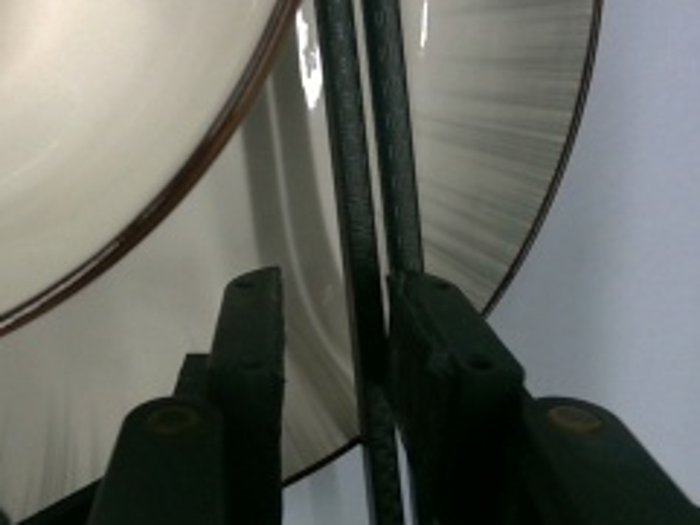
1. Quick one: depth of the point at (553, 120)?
About 11.8 cm
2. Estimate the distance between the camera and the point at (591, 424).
About 7.0 cm
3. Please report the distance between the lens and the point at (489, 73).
About 11.9 cm
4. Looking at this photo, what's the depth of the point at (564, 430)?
About 6.9 cm
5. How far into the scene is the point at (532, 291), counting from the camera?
About 16.1 cm
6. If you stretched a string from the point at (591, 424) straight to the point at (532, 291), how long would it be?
About 9.3 cm
